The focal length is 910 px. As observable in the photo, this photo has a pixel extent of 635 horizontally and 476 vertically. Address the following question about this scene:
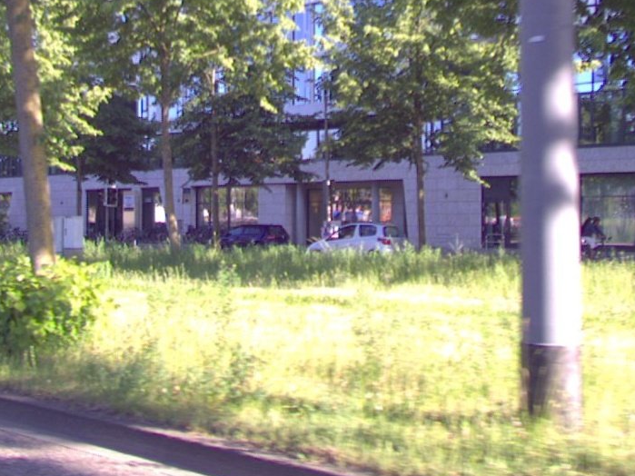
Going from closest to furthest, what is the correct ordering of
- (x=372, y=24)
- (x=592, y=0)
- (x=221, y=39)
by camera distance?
(x=592, y=0), (x=221, y=39), (x=372, y=24)

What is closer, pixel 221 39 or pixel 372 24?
pixel 221 39

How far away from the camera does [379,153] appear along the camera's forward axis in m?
32.6

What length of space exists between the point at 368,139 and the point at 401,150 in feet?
4.19

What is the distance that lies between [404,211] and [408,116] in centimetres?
1498

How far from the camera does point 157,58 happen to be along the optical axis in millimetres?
26042

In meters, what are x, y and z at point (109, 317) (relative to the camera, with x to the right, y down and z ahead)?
(-1.86, 0.69, 8.00)

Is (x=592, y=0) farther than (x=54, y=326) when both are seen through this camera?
Yes

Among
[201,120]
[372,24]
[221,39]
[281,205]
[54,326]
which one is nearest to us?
[54,326]

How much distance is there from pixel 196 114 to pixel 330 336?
3189cm

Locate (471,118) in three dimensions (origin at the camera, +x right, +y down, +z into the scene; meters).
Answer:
(5.69, -4.36, 33.98)

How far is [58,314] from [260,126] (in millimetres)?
31754

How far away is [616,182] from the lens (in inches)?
1651

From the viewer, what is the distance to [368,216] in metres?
52.7

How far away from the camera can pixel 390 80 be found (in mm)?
32150

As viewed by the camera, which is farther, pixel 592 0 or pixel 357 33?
pixel 357 33

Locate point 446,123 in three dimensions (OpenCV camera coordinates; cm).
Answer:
(443, -387, 3178)

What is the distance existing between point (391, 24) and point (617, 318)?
22.1m

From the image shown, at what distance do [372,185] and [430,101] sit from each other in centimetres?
1827

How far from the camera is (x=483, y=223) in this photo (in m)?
45.8

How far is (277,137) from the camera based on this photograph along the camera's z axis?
129 ft

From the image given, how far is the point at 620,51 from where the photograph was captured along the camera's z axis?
16.8 metres

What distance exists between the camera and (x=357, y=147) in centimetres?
3289
